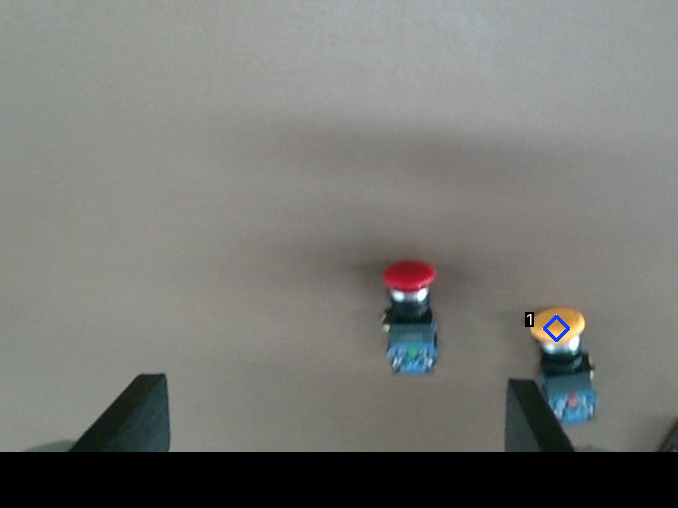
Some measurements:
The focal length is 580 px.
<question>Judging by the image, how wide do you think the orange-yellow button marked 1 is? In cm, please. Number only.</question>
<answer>3.9</answer>
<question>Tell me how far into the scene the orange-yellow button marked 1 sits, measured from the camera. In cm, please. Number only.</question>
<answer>41.3</answer>
